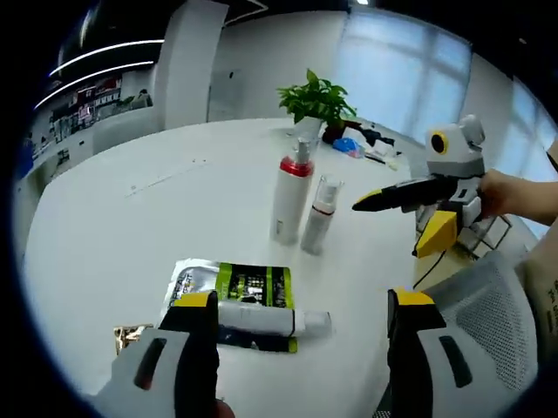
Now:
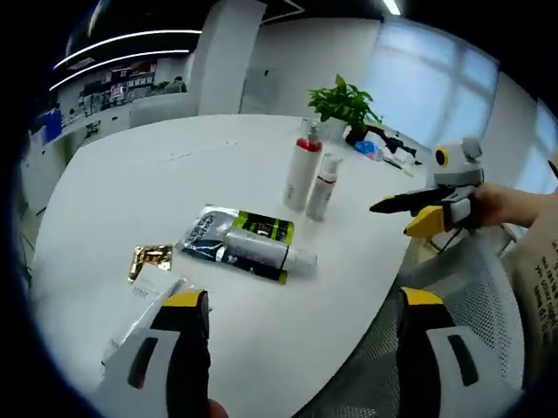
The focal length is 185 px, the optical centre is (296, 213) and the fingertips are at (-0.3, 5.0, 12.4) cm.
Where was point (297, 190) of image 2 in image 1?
[287, 223]
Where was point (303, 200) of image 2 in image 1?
[295, 231]
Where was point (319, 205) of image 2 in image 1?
[316, 239]
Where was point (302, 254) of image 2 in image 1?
[310, 315]
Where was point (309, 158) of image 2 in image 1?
[300, 184]
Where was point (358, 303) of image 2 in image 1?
[378, 350]
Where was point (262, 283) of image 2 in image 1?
[269, 358]
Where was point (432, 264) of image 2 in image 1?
[445, 287]
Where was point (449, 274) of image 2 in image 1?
[464, 296]
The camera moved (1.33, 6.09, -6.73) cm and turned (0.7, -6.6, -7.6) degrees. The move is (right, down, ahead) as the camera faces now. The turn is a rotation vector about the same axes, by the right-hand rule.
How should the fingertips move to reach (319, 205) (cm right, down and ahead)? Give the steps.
Match in image 1: (316, 239)
Lens distortion: small
Corrected for the turn = (316, 239) rotated by (-0.7, 6.6, 7.6) degrees = (334, 246)
Parallax in y = 246 − 205 = 41 px
Pixels from centre = 246 − 213 = 33 px
Depth = (focal length × move down − pixels from centre × move ahead) / parallax = (185 × 6.09 − 33 × (-6.73)) / 41 = (1126.65 − (-222.09)) / 41 = 1348.74 / 41 = 32.9 cm
Right of the camera ≈ 4.0 cm
Down from the camera ≈ -1.6 cm
From the fingertips = (right, down, depth) − fingertips = (4.0, -1.6, 32.9) − (-0.3, 5.0, 12.4) = (4.3, -6.6, 20.5) cm
Between the fingers? no
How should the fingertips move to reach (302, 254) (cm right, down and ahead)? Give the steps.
Match in image 1: (310, 315)
Lens distortion: too large to triangulate
Depth ≈ 23.4 cm
Right of the camera = (x − centre x) × depth / focal length = (302 − 296) × 23.4 / 185 = 0.8 cm
Down from the camera = (y − centre y) × depth / focal length = (254 − 213) × 23.4 / 185 = 5.2 cm
From the fingertips = (right, down, depth) − fingertips = (0.8, 5.2, 23.4) − (-0.3, 5.0, 12.4) = (1.1, 0.2, 11.0) cm
Between the fingers? no
